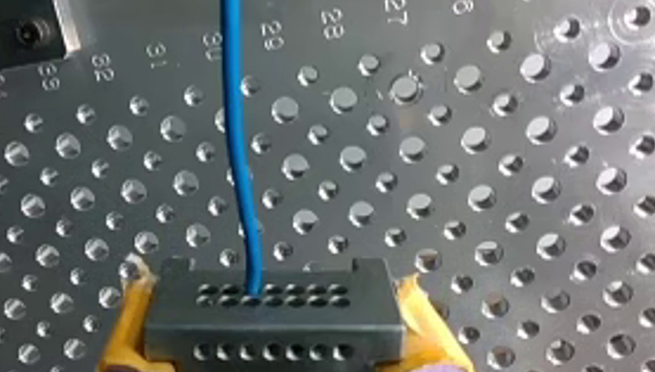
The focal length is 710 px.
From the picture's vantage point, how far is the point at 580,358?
0.851 ft

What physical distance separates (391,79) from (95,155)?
0.351 ft

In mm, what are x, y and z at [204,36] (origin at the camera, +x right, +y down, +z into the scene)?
(-41, -49, 235)

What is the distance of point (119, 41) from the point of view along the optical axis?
0.237 metres

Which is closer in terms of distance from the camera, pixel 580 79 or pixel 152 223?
pixel 580 79

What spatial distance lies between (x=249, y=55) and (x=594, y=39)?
4.21 inches

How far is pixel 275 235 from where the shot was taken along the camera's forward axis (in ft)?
0.831

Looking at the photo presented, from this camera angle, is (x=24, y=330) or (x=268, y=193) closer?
(x=268, y=193)

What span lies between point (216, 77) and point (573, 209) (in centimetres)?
12.6

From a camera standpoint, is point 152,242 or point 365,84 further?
point 152,242

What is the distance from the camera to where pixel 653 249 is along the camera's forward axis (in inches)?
9.70

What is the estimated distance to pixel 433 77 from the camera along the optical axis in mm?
234

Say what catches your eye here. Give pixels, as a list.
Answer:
- blue cable (232, 114)

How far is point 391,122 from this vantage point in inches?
9.41

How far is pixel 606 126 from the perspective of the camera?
0.235 meters

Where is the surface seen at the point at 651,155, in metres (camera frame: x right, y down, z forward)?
(0.102, -0.010, 0.237)

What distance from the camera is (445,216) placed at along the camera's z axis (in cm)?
24.7

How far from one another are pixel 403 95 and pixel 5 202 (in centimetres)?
15.0
